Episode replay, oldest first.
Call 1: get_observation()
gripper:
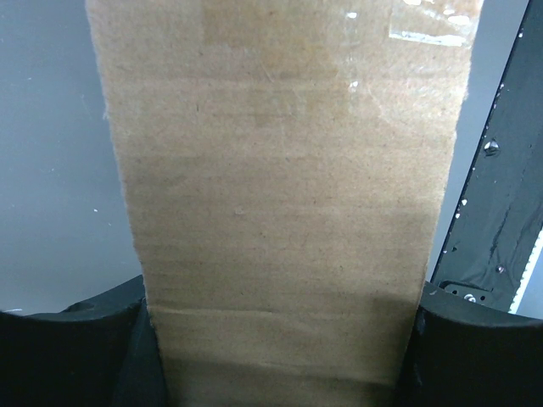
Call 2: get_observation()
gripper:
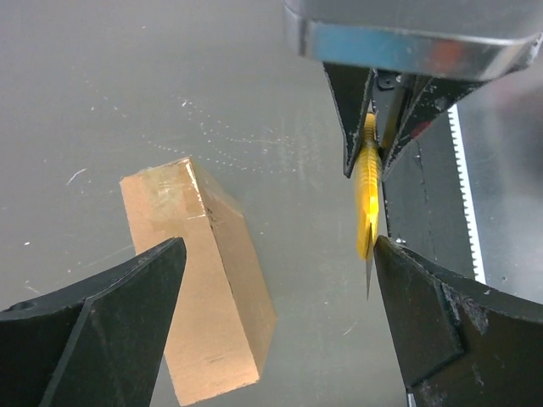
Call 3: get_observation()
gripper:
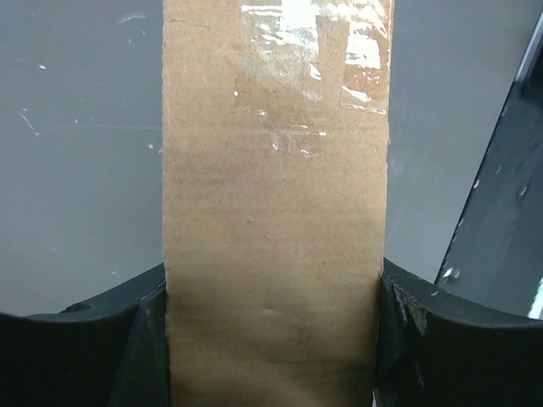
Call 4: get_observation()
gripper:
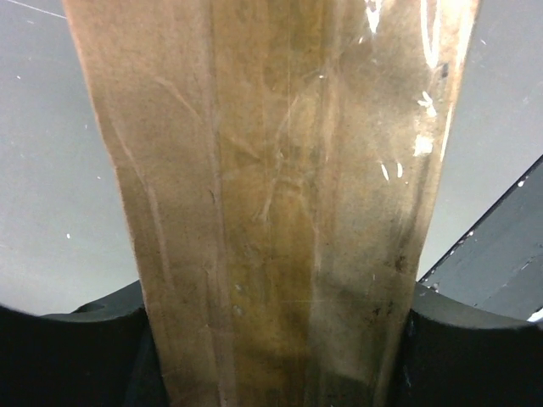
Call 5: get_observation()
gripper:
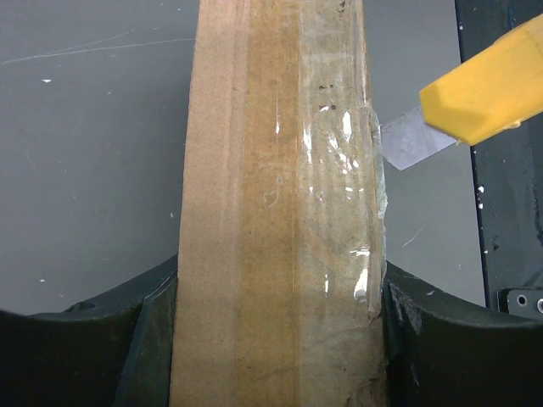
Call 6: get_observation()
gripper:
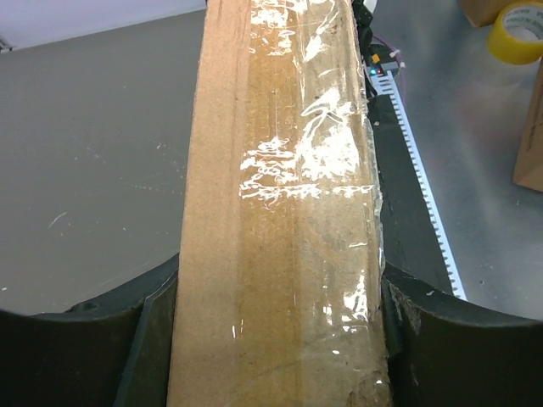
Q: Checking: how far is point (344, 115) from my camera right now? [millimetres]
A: Maybe 112mm.
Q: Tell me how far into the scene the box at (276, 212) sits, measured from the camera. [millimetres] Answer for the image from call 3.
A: Close to 86mm.
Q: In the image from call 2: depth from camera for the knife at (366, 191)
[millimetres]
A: 146mm from the camera.
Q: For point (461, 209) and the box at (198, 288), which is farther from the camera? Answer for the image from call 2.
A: That's point (461, 209).
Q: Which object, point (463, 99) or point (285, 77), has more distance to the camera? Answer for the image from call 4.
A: Point (463, 99) is the more distant one.
